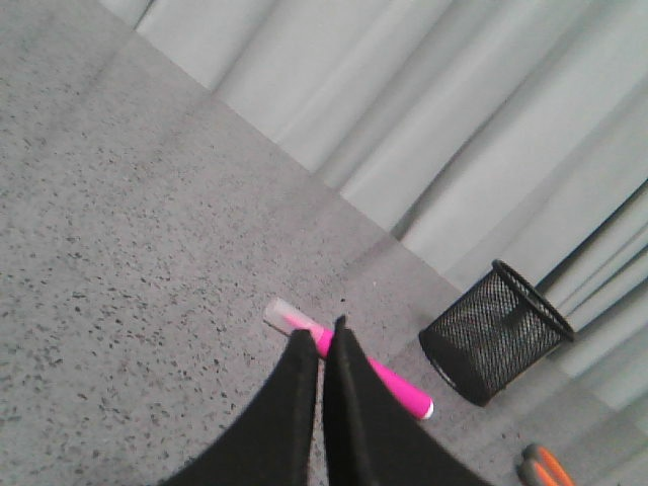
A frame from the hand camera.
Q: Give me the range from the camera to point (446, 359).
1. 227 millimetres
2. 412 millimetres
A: 2. 412 millimetres
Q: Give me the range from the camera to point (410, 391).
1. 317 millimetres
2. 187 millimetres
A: 1. 317 millimetres
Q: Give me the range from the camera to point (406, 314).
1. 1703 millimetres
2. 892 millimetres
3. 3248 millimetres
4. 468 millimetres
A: 4. 468 millimetres
